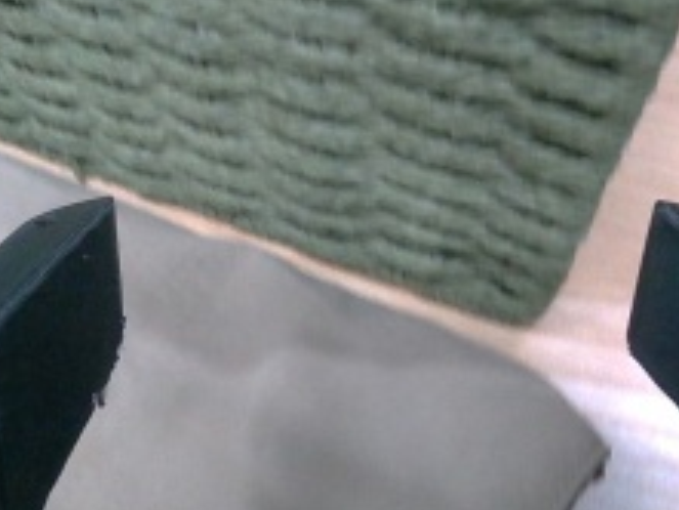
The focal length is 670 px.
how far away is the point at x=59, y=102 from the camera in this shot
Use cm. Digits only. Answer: 17.4
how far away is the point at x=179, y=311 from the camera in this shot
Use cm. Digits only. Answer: 17.2
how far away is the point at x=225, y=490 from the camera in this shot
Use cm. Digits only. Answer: 14.7
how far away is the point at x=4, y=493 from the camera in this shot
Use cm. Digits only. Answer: 6.8
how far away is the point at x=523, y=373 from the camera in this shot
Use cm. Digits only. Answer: 16.2
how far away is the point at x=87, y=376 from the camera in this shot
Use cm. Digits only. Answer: 8.6
